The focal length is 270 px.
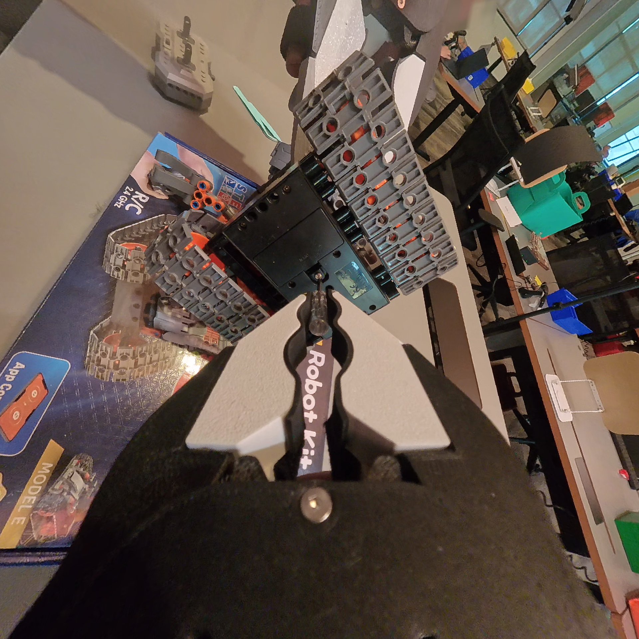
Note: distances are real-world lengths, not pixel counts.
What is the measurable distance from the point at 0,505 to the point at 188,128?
0.394 metres

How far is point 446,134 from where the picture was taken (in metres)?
3.803

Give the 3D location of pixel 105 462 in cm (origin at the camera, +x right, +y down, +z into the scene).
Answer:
(-12.7, 8.5, 15.9)

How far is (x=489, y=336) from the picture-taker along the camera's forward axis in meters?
2.040

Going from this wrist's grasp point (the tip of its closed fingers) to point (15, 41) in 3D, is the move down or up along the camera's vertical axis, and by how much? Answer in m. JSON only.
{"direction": "up", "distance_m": 0.261}

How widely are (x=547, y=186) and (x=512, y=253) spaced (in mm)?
628

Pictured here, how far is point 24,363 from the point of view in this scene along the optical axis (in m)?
0.155

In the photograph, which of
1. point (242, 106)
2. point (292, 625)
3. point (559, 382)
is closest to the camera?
point (292, 625)

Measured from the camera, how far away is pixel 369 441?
0.068 metres

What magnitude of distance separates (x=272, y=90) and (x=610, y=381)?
1.769 meters

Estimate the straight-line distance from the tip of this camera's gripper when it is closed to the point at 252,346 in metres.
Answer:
0.069

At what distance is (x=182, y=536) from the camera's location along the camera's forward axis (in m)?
0.045

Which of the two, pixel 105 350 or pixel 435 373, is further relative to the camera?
pixel 105 350

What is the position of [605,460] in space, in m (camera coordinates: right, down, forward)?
(1.504, 0.739, 1.408)

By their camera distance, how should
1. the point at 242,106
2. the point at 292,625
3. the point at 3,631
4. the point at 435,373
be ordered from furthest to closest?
the point at 242,106
the point at 3,631
the point at 435,373
the point at 292,625

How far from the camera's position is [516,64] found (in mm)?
3784

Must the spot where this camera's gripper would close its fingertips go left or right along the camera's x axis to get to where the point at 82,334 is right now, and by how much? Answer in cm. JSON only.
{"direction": "left", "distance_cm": 15.4}

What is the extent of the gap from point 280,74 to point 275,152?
361mm

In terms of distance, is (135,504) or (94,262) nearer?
(135,504)

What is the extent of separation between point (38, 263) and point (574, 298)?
2.403 m

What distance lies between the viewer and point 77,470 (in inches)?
5.99

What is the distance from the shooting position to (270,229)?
0.149 m

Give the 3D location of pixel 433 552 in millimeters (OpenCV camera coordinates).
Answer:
(19, 38, 44)

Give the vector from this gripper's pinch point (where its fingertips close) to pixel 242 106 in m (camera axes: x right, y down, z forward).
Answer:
(-0.117, -0.308, 0.254)

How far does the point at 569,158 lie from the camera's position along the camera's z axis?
5.332 feet

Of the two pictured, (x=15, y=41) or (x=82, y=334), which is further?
(x=15, y=41)

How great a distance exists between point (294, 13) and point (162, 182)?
0.148m
